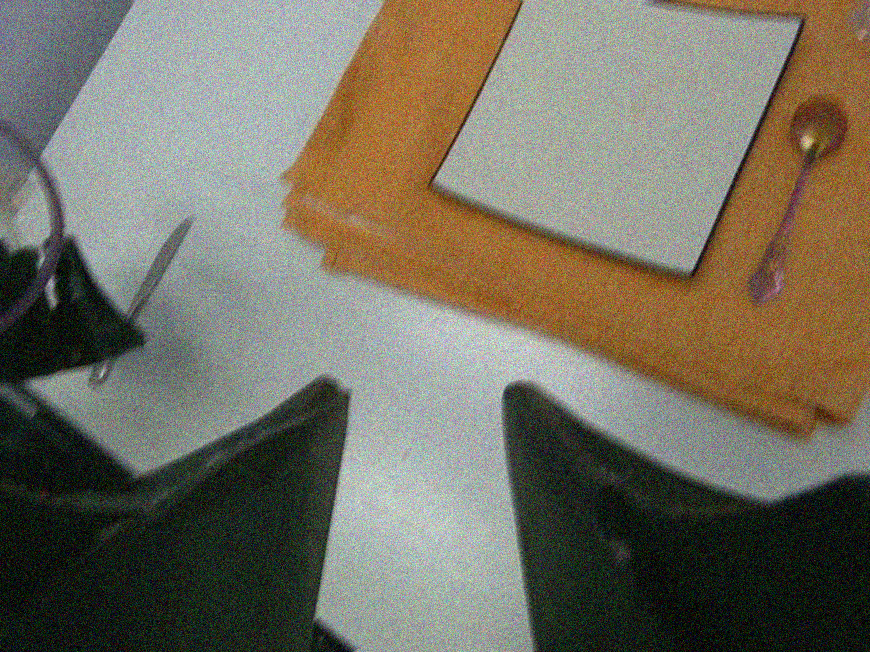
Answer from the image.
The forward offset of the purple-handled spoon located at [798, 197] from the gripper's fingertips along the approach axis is 9.0 inches.
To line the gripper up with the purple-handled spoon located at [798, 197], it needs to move 10.3 inches right.
